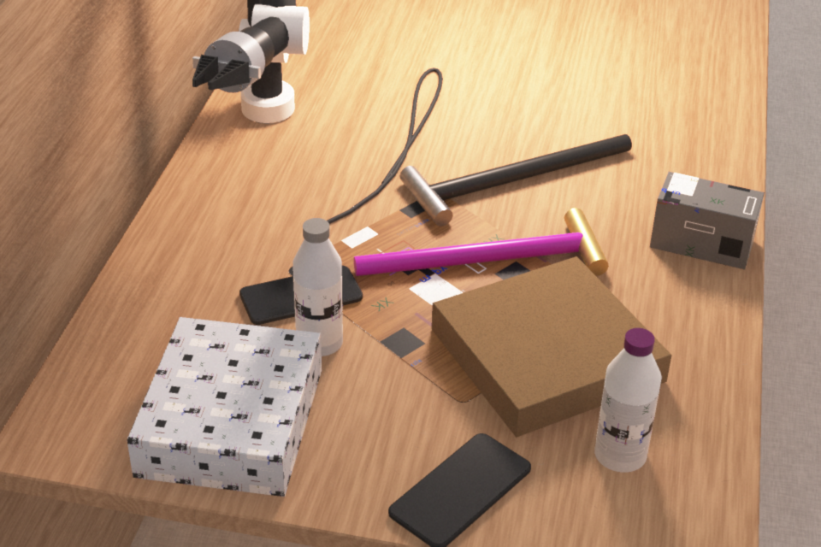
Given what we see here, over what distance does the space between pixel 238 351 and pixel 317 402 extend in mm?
108

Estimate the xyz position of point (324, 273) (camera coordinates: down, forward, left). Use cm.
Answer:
(0.0, 152.7, 9.6)

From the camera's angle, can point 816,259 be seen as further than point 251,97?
Yes

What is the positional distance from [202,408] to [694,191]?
0.70 metres

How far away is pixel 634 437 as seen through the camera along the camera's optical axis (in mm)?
1434

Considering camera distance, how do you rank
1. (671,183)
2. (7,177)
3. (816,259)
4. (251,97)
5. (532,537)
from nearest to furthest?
(532,537) → (7,177) → (671,183) → (251,97) → (816,259)

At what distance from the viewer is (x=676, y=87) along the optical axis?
82.18 inches

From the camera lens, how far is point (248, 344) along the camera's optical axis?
152.7 centimetres

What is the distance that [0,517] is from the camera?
168.2cm

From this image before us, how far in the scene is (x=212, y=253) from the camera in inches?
68.88

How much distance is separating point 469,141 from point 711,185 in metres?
0.38

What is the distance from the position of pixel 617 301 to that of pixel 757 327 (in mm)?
182

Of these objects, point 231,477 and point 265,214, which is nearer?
point 231,477

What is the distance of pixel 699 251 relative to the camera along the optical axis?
1.75 m

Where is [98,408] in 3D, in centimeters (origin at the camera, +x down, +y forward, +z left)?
(15.1, 152.9, 35.0)

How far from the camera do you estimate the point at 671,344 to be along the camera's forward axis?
1630 mm

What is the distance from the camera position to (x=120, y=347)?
5.275ft
